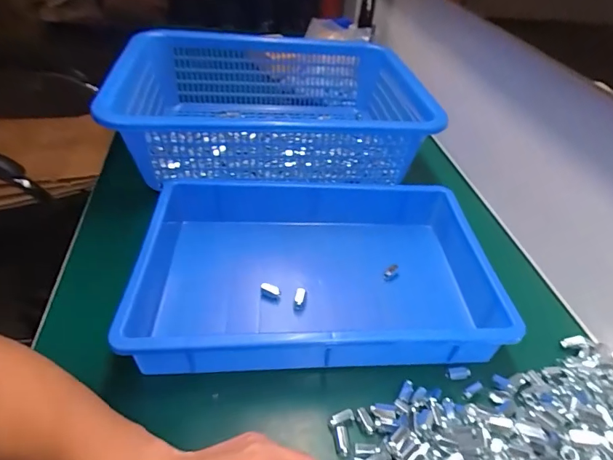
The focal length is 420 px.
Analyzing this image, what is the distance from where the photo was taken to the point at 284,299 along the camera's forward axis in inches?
18.05

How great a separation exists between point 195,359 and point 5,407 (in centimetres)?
12.9

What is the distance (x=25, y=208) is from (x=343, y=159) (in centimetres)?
86.1

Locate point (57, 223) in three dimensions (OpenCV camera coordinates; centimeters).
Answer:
(-60.1, -1.7, 106.0)

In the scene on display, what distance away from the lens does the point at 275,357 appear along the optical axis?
0.370m

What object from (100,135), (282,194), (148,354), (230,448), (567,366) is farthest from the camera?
(100,135)

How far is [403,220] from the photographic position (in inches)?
22.22

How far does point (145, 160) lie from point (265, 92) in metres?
0.330

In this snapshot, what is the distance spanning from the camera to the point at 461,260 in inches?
19.28

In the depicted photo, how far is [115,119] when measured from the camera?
1.583 ft

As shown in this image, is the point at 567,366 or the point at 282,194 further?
the point at 282,194

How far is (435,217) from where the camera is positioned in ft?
1.807

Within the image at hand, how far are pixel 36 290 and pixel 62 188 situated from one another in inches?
10.04

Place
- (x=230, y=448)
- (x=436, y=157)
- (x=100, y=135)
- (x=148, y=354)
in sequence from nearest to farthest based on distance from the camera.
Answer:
(x=230, y=448) < (x=148, y=354) < (x=436, y=157) < (x=100, y=135)

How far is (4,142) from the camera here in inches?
49.27

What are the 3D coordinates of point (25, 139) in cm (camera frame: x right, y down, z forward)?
(-79.2, -25.7, 124.8)

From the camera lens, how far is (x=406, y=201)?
54.6 centimetres

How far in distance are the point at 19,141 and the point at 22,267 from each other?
41.1 centimetres

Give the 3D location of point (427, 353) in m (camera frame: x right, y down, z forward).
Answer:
(0.117, 0.118, 0.391)

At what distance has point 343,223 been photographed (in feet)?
1.849

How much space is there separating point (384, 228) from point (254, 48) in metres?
0.430

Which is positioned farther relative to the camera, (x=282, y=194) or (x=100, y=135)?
(x=100, y=135)

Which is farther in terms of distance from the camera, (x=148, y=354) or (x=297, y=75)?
(x=297, y=75)
